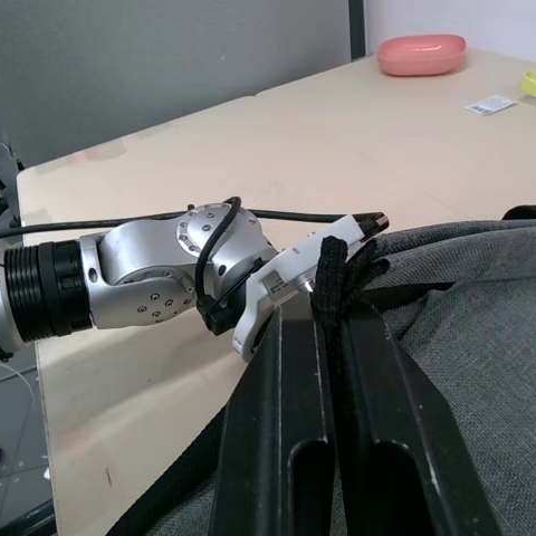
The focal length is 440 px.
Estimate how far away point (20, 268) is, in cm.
24.2
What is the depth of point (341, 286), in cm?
8.3
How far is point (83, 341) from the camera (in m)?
0.34
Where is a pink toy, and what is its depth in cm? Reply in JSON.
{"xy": [395, 53], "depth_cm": 73.4}
